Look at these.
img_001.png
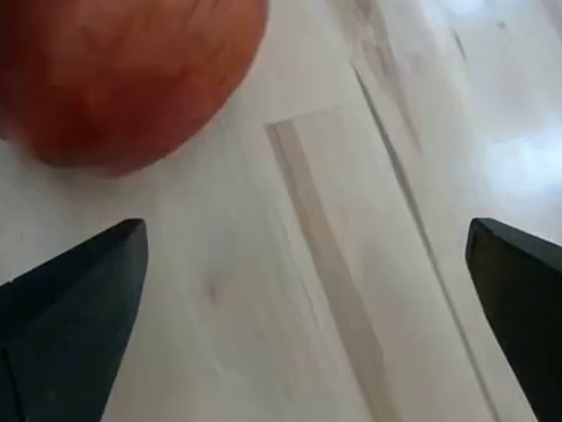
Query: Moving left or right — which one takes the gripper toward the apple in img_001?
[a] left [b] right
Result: a
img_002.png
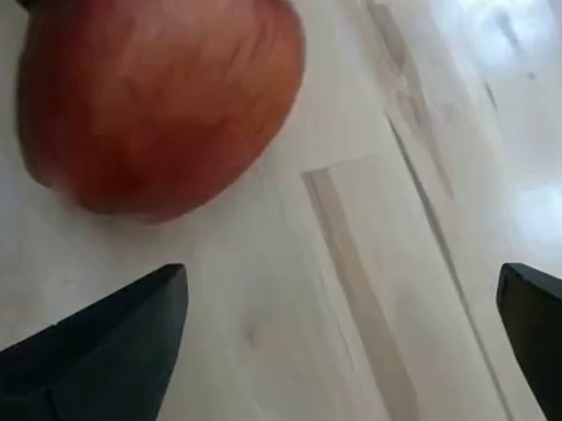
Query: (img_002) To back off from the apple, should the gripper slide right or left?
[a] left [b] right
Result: b
